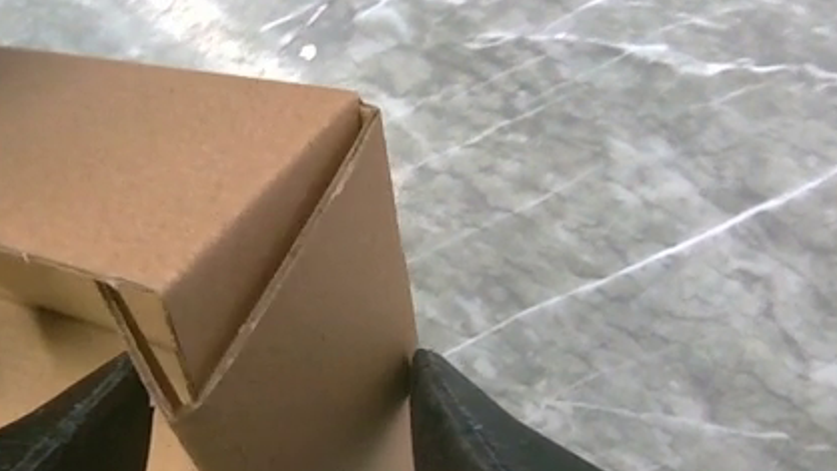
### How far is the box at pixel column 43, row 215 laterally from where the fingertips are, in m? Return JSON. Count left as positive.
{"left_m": 0.026}

